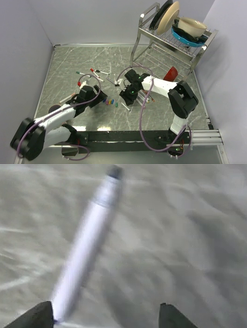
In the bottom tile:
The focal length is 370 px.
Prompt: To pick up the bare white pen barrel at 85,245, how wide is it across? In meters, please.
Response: Somewhere near 0.013 m.

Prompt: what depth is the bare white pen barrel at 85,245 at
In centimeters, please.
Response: Somewhere near 17.3 cm.

